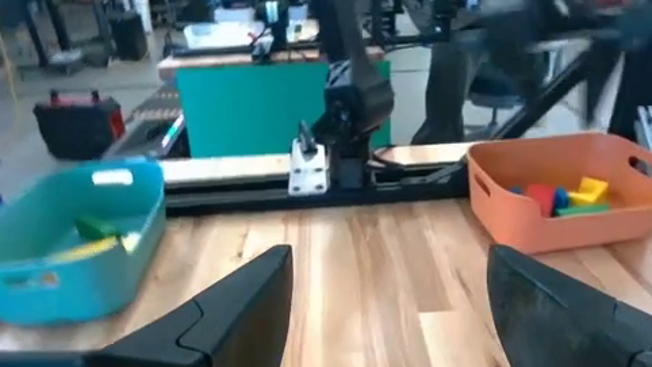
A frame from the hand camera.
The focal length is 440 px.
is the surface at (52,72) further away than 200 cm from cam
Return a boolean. true
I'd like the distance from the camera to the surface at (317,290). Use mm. 435 mm
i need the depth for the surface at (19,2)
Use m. 4.349 m
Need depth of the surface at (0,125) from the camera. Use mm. 3605 mm
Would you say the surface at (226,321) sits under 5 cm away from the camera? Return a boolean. false
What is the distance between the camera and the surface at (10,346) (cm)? 40.2 cm
